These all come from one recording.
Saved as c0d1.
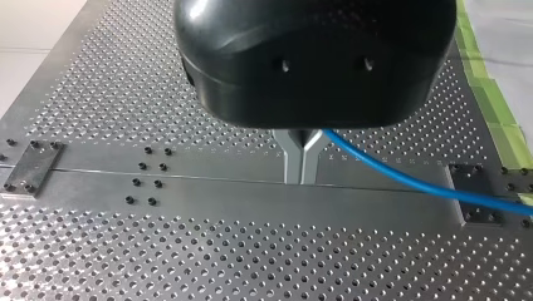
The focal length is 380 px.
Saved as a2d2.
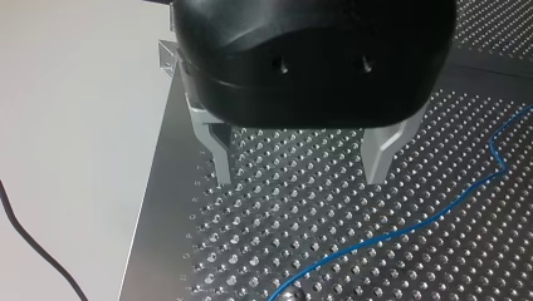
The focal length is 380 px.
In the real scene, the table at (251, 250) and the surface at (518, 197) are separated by 347 millimeters, point to point.
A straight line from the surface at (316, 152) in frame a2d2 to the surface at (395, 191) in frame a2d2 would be 104 millimeters long.
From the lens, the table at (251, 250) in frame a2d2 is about 371 millimeters away.
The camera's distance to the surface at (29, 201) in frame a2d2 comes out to 360 millimeters.
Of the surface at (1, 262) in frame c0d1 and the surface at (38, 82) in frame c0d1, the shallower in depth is the surface at (1, 262) in frame c0d1.
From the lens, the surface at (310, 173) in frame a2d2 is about 439 millimeters away.
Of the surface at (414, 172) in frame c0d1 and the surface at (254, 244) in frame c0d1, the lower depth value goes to the surface at (254, 244) in frame c0d1.
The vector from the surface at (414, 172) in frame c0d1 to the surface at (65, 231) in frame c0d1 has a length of 486 millimeters.
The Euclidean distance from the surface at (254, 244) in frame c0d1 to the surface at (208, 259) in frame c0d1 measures 60 millimeters.
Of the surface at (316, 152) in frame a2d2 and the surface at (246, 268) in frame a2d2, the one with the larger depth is the surface at (316, 152) in frame a2d2.
